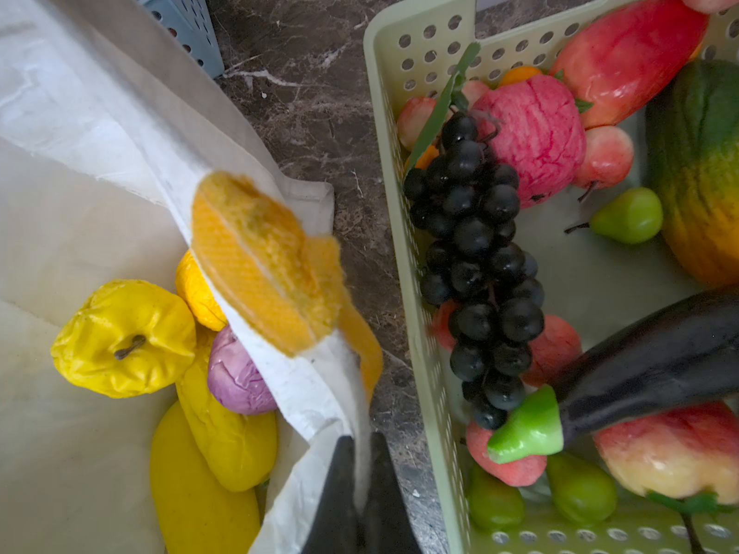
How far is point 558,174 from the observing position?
6.84 inches

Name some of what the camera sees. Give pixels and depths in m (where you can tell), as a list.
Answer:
- green basket [418,240]
- yellow fruit [125,336]: 0.172 m
- purple onion [236,379]: 0.172 m
- orange strap handle [264,268]

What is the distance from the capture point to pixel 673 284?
0.653 feet

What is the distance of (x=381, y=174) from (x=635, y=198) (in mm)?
165

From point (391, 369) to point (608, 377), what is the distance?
0.414ft

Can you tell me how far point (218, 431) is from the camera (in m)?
0.19

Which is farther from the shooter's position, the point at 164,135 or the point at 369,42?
the point at 369,42

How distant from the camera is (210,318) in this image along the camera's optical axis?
200mm

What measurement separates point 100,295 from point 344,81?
0.24m

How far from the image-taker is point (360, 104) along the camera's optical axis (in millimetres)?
267

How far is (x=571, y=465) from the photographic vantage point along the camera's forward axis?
0.592 ft

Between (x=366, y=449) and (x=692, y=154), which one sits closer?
(x=366, y=449)

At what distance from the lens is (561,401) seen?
0.480ft

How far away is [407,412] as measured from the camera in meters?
0.22

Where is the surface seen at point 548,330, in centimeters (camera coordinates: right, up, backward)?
(9.9, -2.8, -17.3)

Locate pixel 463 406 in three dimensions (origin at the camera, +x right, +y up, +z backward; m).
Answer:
(0.063, -0.082, -0.212)

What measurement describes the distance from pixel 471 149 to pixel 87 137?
0.16m
